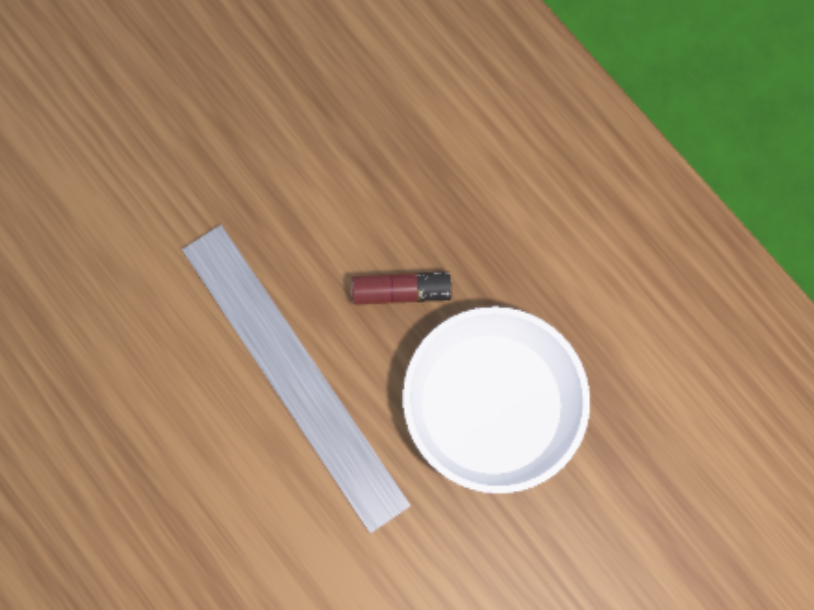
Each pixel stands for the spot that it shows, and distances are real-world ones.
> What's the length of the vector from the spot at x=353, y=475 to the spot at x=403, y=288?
5 inches
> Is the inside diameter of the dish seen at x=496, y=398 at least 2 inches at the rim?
yes
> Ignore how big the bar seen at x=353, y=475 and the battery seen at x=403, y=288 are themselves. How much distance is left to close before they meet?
2 inches
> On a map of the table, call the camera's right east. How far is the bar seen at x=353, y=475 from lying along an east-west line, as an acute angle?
55 deg
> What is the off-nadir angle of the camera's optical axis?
12 deg
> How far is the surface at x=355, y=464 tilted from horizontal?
0 deg
